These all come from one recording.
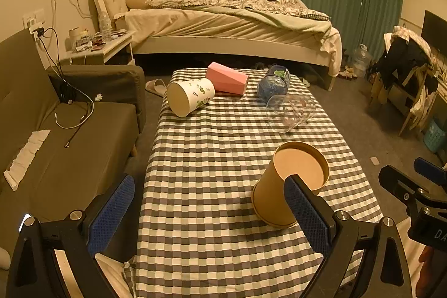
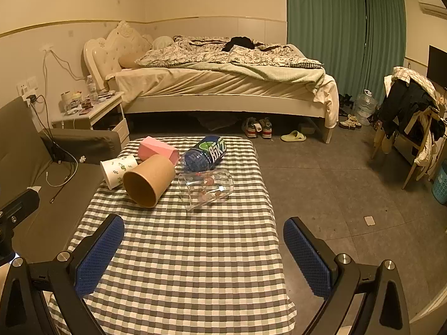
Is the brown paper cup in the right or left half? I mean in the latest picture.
left

